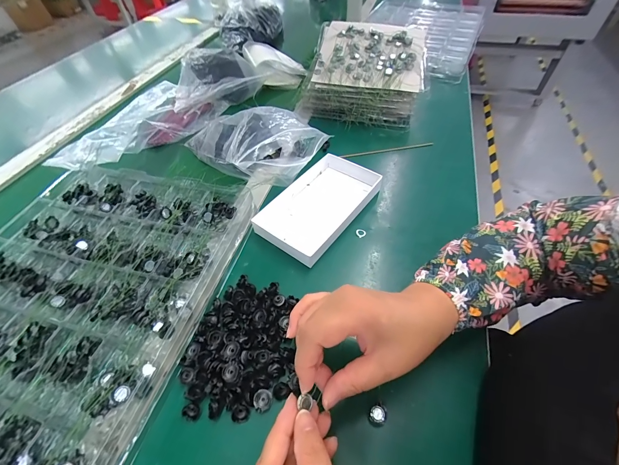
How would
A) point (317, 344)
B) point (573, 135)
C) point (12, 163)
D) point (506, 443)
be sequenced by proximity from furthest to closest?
point (573, 135), point (12, 163), point (506, 443), point (317, 344)

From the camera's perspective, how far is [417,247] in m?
0.37

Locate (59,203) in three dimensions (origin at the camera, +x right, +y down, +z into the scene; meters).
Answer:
(-0.366, -0.042, 0.414)

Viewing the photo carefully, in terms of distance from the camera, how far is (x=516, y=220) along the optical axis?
29.7cm

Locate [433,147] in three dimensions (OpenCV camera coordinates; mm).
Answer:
(222, -152, 507)

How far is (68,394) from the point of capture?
0.853ft

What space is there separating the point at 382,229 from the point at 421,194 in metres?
0.10

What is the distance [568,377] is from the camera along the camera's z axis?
0.28 meters

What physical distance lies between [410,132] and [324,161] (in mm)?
191

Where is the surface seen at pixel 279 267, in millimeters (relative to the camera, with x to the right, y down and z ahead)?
(-37, 44, 356)

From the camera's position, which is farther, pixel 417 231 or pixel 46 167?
pixel 46 167

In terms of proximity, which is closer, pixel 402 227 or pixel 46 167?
pixel 402 227

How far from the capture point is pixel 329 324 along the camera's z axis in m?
0.19

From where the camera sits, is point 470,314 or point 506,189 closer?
point 470,314

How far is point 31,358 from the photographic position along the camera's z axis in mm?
283

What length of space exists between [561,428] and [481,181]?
5.215 ft

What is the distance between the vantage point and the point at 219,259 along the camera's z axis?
360 mm

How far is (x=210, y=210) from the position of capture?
1.245 ft

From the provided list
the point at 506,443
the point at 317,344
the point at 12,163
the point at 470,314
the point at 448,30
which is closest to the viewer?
the point at 317,344

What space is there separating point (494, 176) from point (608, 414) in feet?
5.47

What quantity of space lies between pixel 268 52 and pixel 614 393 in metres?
0.78

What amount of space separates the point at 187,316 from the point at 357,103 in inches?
17.55

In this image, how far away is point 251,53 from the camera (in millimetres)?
652
